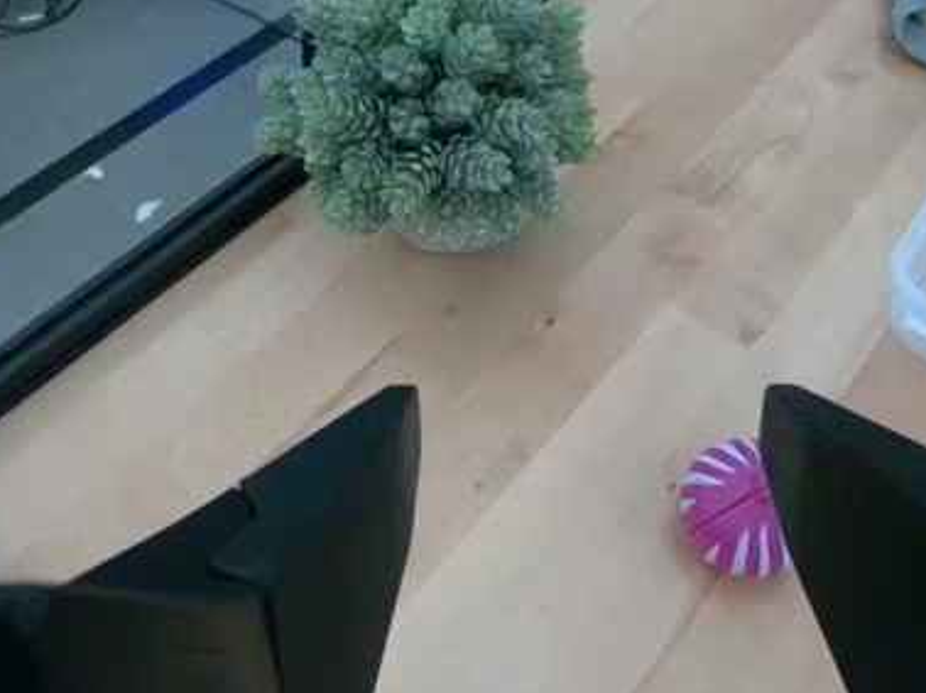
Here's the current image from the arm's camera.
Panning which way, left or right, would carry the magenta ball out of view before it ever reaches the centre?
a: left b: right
a
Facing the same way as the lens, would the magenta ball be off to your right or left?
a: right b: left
a
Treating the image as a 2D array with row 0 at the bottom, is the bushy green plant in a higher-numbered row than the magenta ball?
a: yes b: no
a
